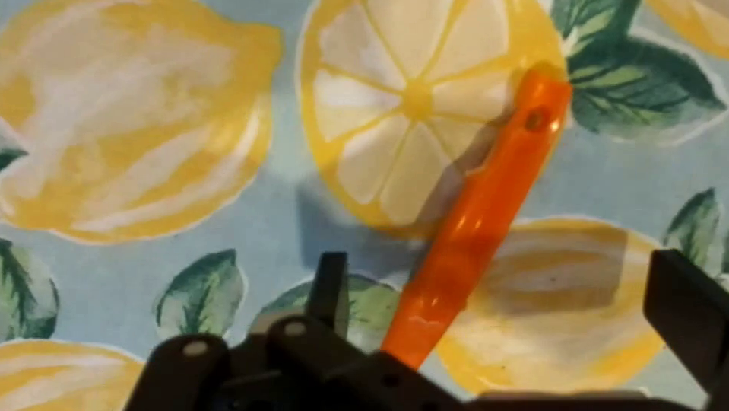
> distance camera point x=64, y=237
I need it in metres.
0.167 metres or so.
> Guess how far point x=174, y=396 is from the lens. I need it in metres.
About 0.097 metres from the camera.
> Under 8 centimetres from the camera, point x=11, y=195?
No
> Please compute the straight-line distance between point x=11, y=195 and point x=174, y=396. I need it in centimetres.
Close to 9.9 centimetres.
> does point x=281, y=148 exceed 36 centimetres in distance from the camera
No
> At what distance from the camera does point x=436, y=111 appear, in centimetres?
That's 15.3 centimetres.
